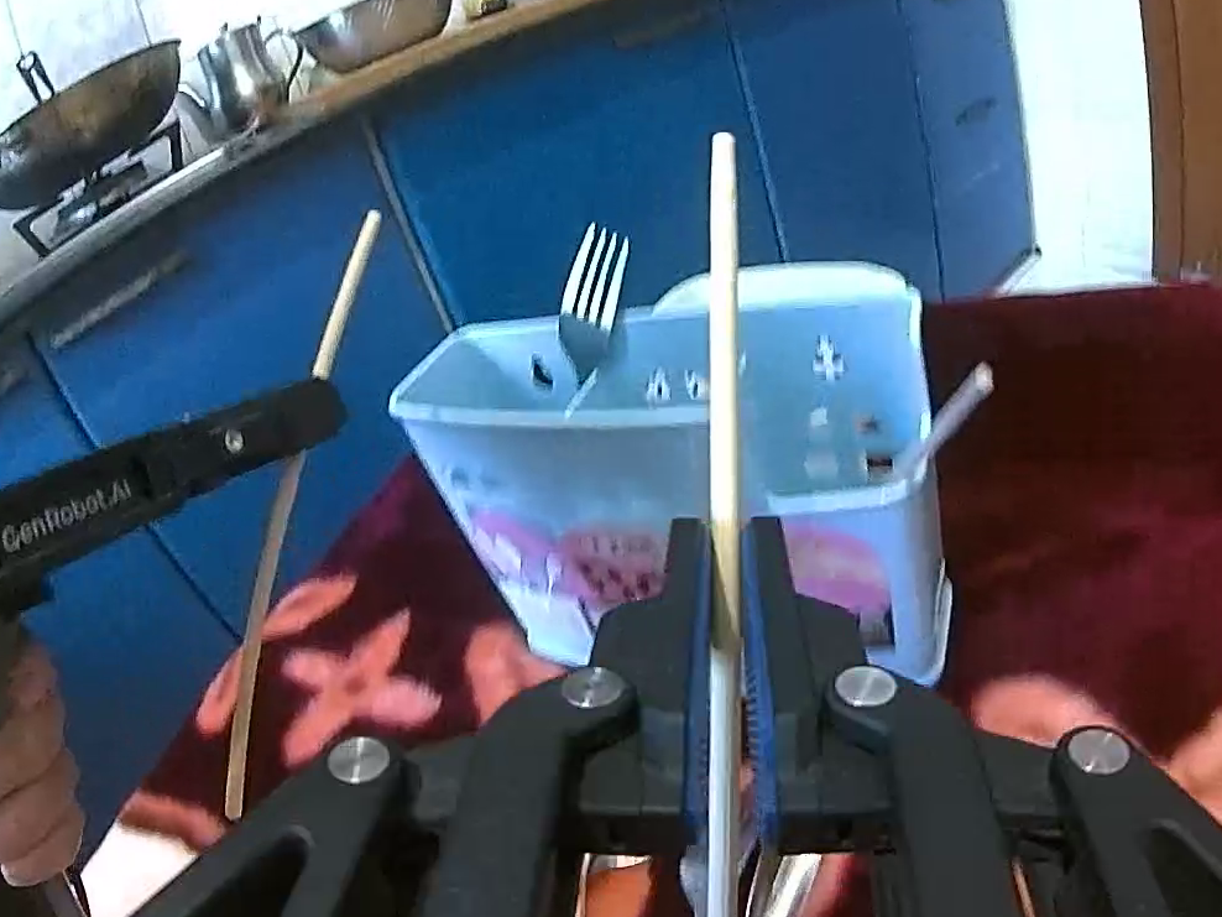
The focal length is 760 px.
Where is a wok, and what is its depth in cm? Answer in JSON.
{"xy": [81, 145], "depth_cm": 56.7}
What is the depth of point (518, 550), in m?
0.281
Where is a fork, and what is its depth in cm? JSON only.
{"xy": [589, 312], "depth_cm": 28.6}
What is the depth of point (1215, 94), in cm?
115.5
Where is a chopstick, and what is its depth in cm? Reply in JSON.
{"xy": [726, 480], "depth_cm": 12.5}
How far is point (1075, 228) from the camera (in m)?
1.562
